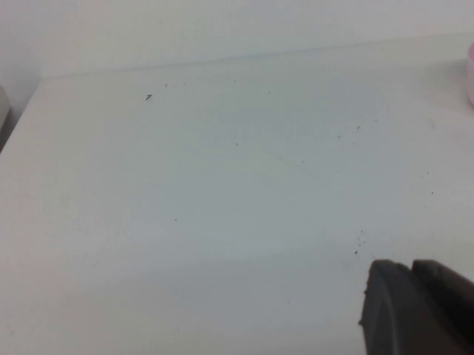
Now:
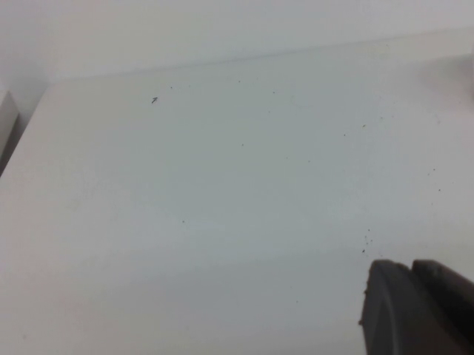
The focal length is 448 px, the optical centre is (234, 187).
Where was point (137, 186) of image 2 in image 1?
[129, 183]
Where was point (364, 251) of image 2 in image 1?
[356, 252]
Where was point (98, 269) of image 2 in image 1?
[87, 266]
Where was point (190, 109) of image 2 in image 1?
[185, 108]
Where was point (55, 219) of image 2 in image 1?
[44, 214]
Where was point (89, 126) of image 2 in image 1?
[82, 121]
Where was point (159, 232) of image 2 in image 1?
[150, 230]
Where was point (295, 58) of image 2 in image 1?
[291, 59]
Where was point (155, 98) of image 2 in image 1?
[149, 95]
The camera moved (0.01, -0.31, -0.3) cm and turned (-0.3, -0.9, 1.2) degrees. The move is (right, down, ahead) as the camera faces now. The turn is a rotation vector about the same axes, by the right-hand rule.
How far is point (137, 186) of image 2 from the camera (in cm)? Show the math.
Same point in image 1: (129, 183)
Lens distortion: small
Without the rotation = (129, 183) rotated by (0.3, 0.9, -1.2) degrees = (136, 183)
Disparity in y = 183 - 186 = -3 px, too small to triangulate
Depth ≈ 40.1 cm
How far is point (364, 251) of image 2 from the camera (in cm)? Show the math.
Same point in image 1: (356, 252)
Lens distortion: small
Without the rotation = (356, 252) rotated by (0.3, 0.9, -1.2) degrees = (365, 247)
Disparity in y = 247 - 251 = -4 px, too small to triangulate
Depth ≈ 32.1 cm
